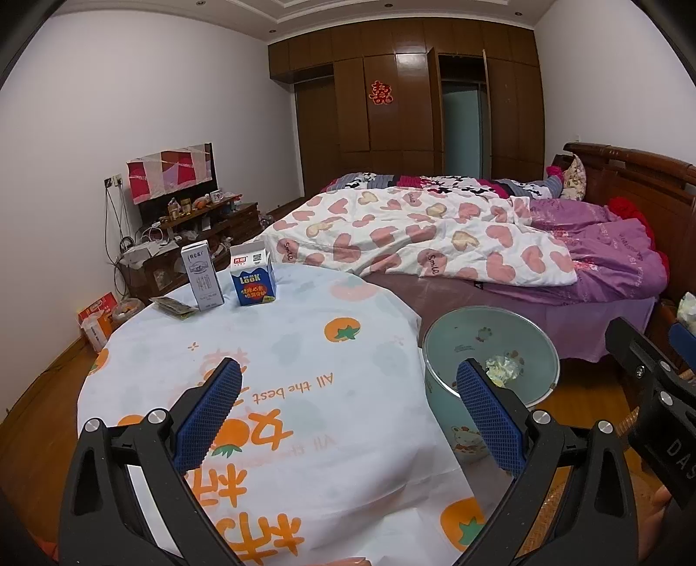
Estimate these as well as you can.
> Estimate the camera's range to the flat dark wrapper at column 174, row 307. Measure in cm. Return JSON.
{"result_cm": 46.4}
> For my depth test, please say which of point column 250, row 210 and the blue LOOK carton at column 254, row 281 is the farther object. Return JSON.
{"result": "point column 250, row 210"}
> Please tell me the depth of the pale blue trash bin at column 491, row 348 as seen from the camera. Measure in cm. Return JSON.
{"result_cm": 45.1}
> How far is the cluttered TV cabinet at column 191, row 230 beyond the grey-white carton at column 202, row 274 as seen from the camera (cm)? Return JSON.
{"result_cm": 147.0}
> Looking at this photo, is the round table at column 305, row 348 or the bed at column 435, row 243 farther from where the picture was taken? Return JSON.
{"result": "bed"}
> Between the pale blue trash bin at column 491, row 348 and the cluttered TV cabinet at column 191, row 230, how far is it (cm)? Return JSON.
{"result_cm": 224.1}
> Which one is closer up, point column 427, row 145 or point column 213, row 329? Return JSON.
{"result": "point column 213, row 329"}
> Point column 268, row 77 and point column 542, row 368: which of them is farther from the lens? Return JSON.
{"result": "point column 268, row 77"}
